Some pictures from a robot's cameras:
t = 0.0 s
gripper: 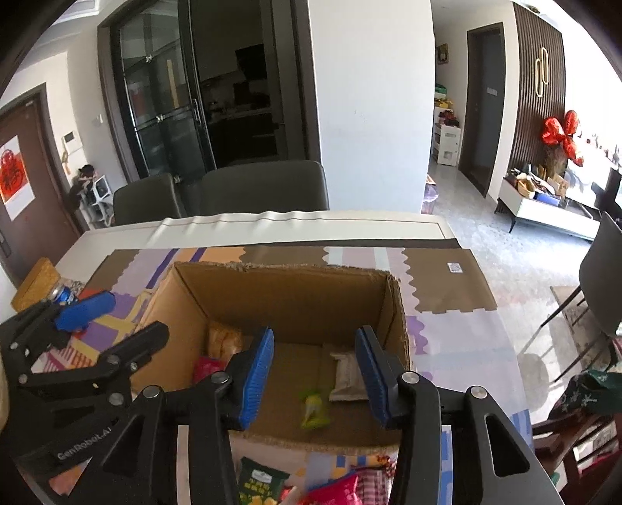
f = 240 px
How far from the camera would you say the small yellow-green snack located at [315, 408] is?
23.9 cm
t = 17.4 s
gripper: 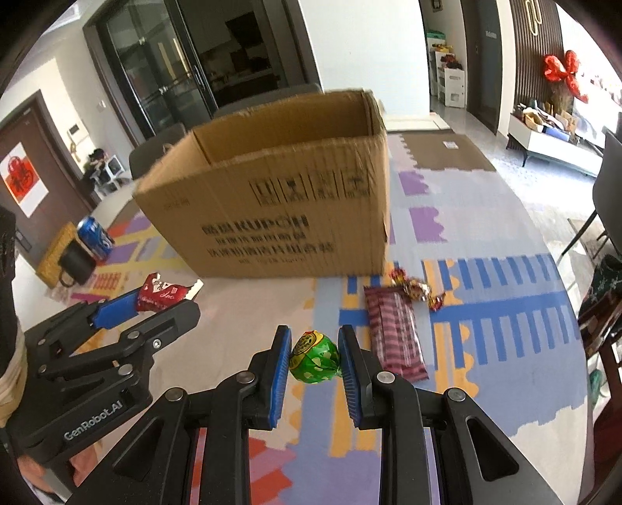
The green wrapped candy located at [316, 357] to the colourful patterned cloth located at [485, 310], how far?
18.6 cm
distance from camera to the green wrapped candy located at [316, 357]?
10.3 cm
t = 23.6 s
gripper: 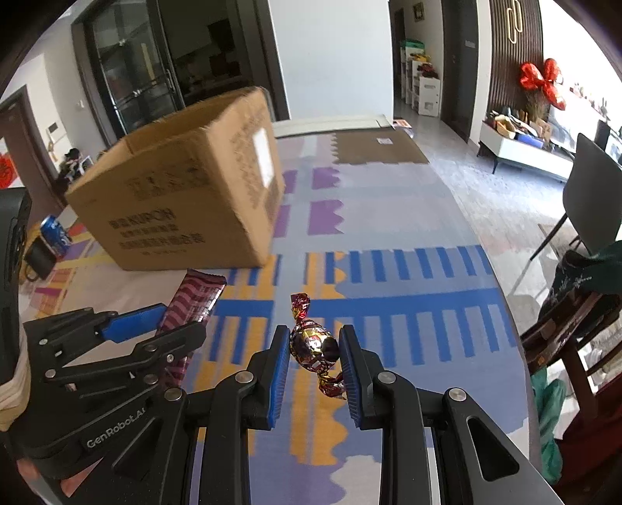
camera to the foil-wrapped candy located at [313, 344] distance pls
10.8 cm
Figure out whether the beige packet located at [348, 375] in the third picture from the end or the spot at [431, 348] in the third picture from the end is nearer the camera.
the beige packet located at [348, 375] in the third picture from the end
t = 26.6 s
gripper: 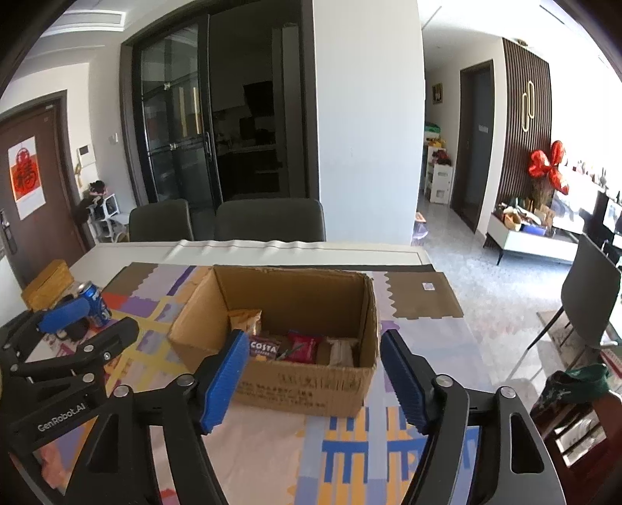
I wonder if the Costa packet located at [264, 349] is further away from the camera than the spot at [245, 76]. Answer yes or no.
no
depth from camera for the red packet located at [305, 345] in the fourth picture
35.5 cm
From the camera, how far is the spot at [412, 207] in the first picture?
132.3 cm
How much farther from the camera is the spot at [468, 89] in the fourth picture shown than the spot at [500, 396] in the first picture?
177.7 cm
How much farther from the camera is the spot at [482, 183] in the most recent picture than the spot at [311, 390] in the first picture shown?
194.8 cm
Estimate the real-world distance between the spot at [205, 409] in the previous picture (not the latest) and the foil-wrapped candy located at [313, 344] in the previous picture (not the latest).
5.9 cm
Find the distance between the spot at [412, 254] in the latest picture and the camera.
64.1 cm
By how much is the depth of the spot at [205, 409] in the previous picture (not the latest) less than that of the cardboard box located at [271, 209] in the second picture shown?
11.3 cm
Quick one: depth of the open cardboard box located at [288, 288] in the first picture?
23.0 cm
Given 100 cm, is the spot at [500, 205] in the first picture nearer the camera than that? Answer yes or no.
no
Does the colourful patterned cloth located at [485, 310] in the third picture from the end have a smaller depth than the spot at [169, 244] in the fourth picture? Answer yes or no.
yes
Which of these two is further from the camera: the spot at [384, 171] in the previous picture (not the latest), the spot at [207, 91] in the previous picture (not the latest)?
the spot at [207, 91] in the previous picture (not the latest)
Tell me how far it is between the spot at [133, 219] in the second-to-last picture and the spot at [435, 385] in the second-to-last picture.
29.9 cm
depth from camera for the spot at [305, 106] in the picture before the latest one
111.5 cm
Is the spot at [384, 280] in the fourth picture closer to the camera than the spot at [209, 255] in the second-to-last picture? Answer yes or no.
no
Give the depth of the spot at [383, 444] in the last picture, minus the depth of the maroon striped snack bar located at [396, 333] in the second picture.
5.4 cm
